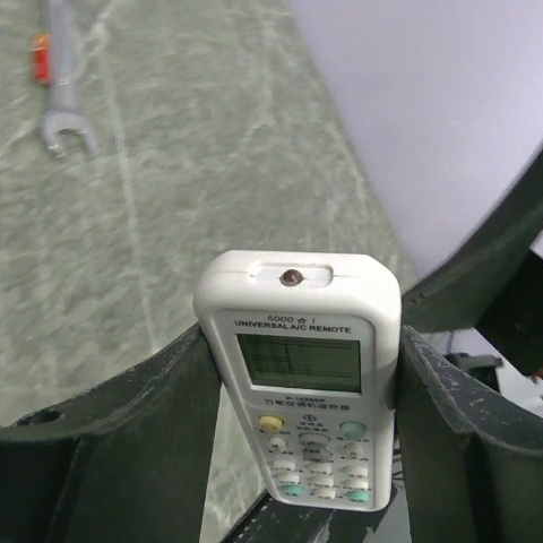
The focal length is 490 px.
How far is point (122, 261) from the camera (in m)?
0.389
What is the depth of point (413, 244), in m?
0.810
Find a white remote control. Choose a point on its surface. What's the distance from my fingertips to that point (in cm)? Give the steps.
Where the fingertips would meet: at (312, 332), depth ≈ 14.9 cm
White remote control: at (299, 310), depth ≈ 10.8 cm
Ahead = object depth − fingertip depth = 10.8 − 14.9 = -4.1 cm
Right of the fingertips ≈ -0.1 cm
Down from the fingertips ≈ -1.0 cm
Distance = √(ahead² + right² + down²) = √((-4.1)² + (-0.1)² + (-1.0)²) = 4.2 cm
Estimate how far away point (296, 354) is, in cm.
12.1
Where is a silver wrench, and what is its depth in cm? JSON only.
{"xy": [62, 119], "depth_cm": 37.9}
